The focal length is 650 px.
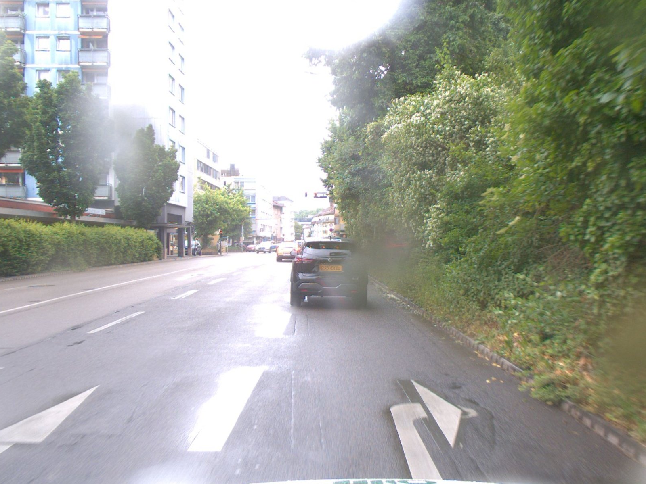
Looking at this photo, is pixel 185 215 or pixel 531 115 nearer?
pixel 531 115

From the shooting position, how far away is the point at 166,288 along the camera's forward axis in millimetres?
20465

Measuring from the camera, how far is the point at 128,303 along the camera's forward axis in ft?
51.8

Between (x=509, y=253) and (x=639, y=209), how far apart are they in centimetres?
543

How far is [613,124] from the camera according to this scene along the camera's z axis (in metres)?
5.50

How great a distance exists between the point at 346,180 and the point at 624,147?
25035mm

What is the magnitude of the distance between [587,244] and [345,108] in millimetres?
15393

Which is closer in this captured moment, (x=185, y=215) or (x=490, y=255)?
(x=490, y=255)

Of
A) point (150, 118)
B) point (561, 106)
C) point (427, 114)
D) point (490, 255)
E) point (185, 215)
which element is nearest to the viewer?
point (561, 106)

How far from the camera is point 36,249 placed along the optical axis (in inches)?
1205

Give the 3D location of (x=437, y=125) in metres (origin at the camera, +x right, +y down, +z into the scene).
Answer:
(2.80, -2.73, 15.92)

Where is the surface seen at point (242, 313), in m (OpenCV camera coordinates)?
(-1.68, 1.44, 13.81)

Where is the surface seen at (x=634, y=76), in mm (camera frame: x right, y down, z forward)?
(2257, -1143, 4628)

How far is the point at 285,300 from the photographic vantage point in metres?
16.9

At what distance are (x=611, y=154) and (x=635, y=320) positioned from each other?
156 centimetres

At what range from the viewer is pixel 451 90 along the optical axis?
15.4m

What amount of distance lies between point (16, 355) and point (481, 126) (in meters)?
10.5

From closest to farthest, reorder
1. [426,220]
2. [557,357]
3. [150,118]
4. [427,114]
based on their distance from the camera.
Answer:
[557,357] < [426,220] < [427,114] < [150,118]

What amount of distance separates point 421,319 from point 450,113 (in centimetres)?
511

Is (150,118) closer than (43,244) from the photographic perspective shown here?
No

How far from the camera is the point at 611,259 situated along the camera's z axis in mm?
6223

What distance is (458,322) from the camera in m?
11.1

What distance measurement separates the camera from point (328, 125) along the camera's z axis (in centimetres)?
5413
